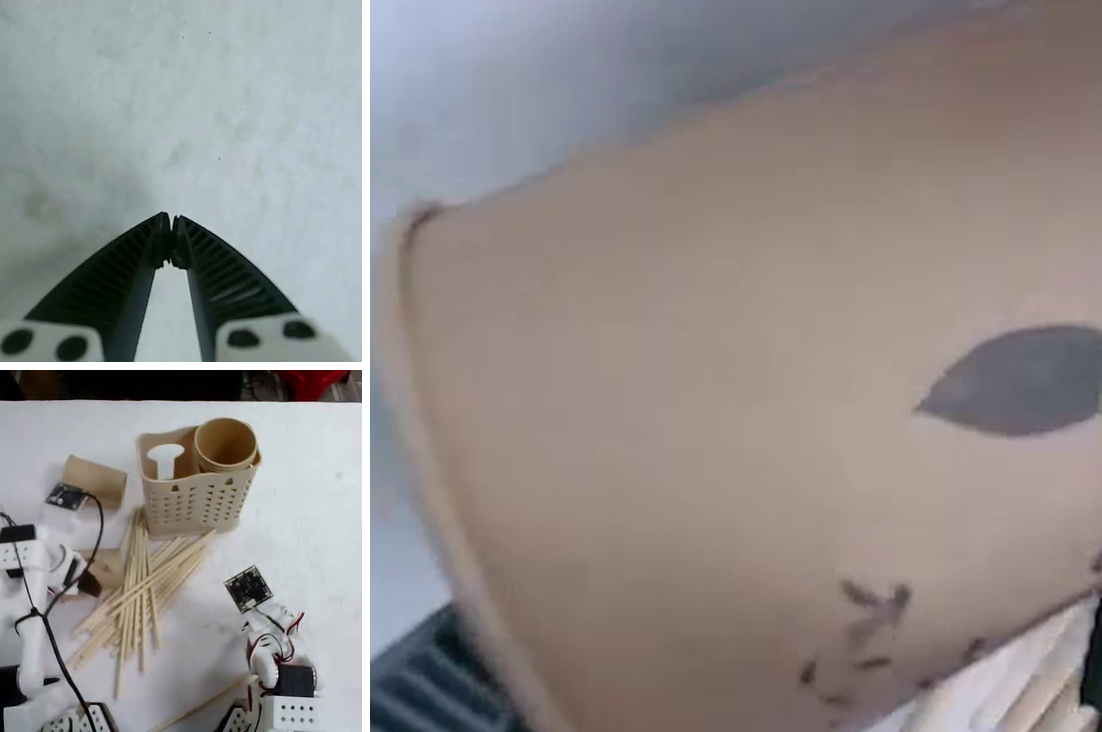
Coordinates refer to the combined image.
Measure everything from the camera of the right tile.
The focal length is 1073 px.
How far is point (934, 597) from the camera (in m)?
0.10
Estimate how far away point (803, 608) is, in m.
0.09
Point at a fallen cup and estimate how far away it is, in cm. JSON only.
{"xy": [855, 394], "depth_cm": 8.9}
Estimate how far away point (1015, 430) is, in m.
0.09
